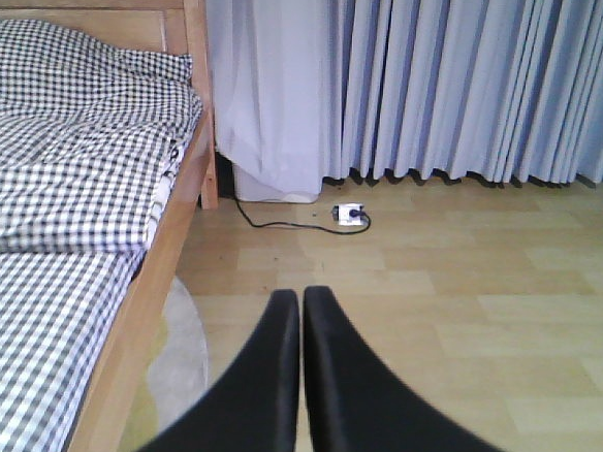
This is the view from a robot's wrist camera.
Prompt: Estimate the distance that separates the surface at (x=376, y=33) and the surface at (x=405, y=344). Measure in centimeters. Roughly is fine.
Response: 112 cm

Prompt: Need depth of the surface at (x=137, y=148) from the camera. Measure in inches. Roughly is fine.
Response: 43 in

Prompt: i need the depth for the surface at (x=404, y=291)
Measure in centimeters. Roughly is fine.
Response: 157 cm

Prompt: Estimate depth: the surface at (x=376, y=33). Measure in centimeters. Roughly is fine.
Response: 185 cm

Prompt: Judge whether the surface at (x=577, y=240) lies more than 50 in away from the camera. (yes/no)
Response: Yes

